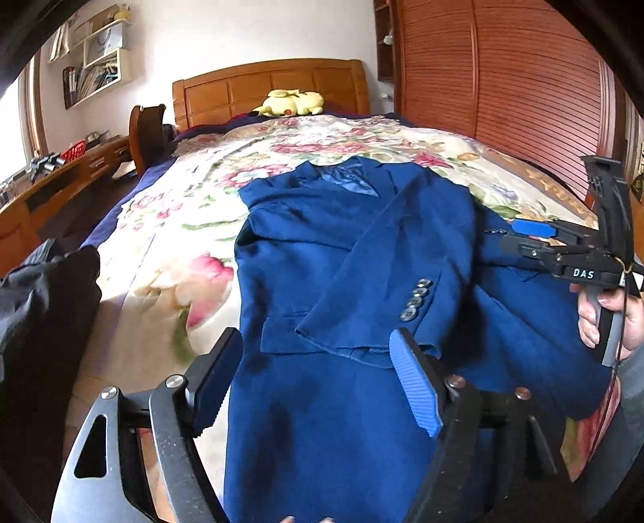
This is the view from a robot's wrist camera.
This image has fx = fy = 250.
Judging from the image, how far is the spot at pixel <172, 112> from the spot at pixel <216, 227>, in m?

1.660

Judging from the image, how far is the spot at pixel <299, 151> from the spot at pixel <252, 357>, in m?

0.800

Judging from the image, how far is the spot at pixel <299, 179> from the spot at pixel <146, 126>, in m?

0.987

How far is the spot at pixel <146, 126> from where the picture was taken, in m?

0.844

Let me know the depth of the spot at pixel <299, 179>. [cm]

52.2

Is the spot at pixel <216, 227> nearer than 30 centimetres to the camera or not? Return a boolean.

False

